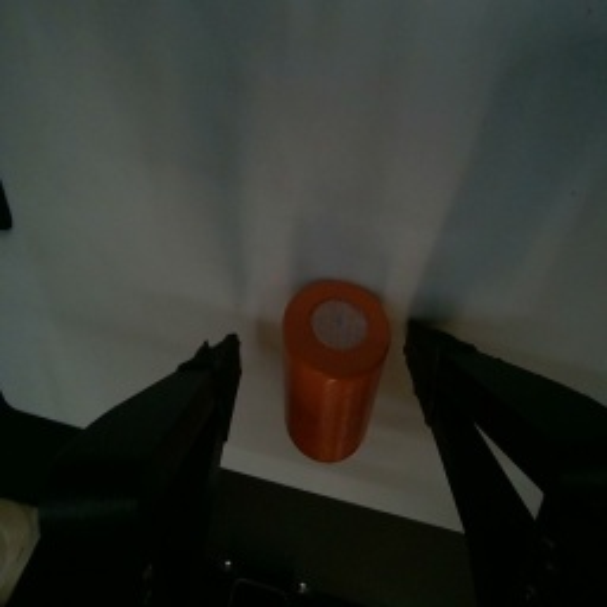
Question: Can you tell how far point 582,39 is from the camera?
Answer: 9.9cm, roughly.

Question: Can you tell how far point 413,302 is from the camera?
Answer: 14.4cm, roughly.

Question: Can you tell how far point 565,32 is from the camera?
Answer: 9.8cm, roughly.

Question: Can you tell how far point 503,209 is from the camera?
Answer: 12.2cm, roughly.

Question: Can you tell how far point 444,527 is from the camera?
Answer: 20.2cm, roughly.

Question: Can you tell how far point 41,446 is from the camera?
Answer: 24.4cm, roughly.

